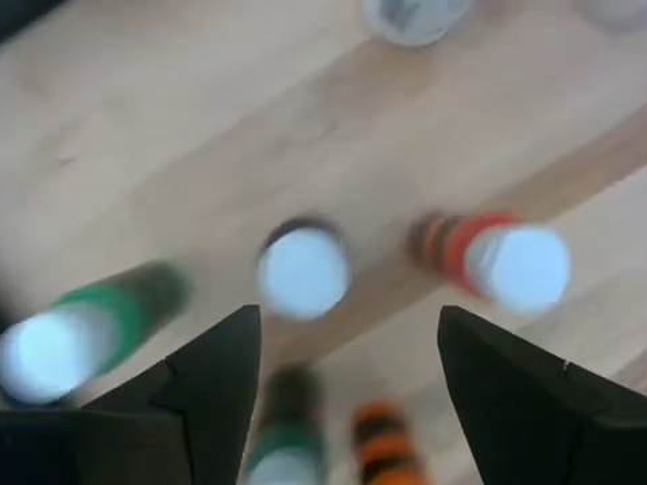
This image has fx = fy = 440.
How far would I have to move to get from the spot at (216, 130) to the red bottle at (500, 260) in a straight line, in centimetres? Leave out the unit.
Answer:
15.9
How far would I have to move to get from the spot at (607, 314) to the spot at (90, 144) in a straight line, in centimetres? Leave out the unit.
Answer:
29.3
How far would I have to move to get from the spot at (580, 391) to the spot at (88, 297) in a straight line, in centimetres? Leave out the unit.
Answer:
15.2
